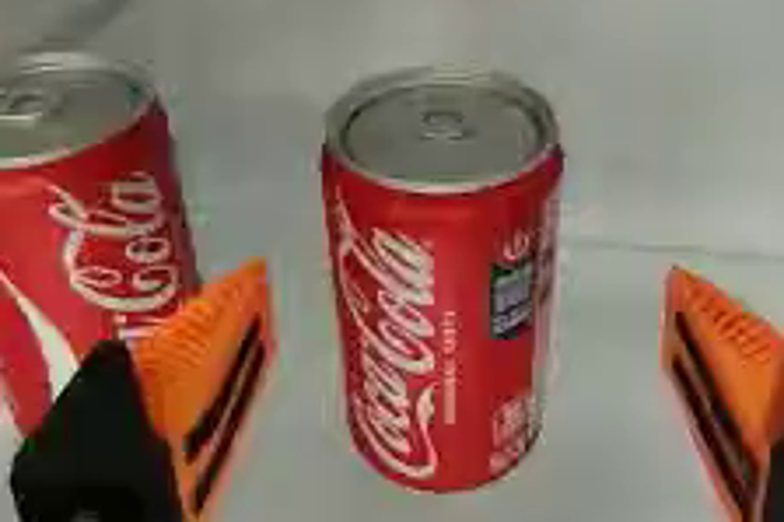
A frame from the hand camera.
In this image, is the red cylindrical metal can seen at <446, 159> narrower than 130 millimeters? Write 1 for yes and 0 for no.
1
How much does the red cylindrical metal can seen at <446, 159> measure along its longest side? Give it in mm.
113
